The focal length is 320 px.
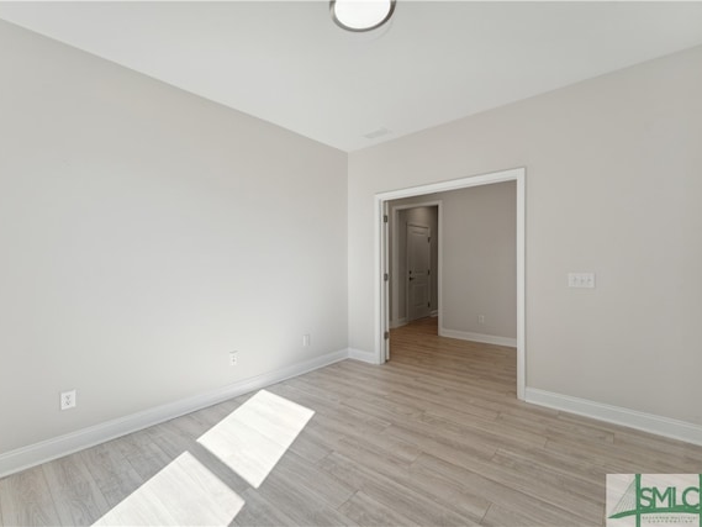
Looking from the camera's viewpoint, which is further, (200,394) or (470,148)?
(470,148)

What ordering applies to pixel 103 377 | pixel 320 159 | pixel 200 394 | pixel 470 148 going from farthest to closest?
pixel 320 159 → pixel 470 148 → pixel 200 394 → pixel 103 377

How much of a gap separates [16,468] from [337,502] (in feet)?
6.49

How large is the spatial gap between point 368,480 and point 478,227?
14.2ft

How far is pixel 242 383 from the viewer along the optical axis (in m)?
3.08

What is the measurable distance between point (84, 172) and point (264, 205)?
4.91 ft

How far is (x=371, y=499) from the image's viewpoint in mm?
1726

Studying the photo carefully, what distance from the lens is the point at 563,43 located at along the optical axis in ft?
7.35

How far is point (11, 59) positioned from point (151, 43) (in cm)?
81

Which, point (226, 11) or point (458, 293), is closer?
point (226, 11)

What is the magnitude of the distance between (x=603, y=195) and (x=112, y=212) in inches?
148

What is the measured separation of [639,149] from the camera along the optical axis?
2493 millimetres

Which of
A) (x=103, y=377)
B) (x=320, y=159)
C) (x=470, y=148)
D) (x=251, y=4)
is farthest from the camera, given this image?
(x=320, y=159)

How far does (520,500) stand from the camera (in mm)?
1729

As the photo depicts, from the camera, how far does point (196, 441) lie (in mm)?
2251

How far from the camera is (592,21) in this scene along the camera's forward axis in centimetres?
205

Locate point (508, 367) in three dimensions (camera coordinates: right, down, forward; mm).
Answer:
(1871, 1236, 3908)

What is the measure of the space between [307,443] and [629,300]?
264cm

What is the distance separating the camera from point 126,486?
1.78 m

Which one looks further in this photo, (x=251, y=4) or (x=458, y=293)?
(x=458, y=293)

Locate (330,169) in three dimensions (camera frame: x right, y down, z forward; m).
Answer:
(-0.28, -1.20, 4.09)

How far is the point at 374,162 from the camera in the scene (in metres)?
4.07

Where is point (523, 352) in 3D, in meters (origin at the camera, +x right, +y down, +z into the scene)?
(1.57, 0.81, 3.00)
